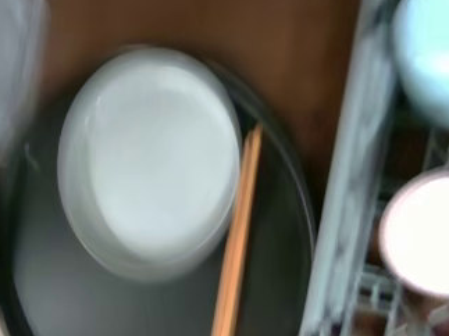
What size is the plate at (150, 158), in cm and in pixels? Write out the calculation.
Real span ~ 20.9 cm
Edge pixels: (128, 278), (166, 50)
Span in the image = sqrt((166 - 128)**2 + (278 - 50)**2) = 231 px
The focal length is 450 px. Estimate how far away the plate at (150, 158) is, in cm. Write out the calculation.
Distance = focal length * real span / span in the image = 450 * 20.9 / 231 = 40.7 cm
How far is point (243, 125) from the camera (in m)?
0.37
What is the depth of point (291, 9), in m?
0.36
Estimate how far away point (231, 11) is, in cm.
38.0
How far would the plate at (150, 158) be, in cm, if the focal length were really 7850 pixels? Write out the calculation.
Distance = focal length * real span / span in the image = 7850 * 20.9 / 231 = 710.2 cm
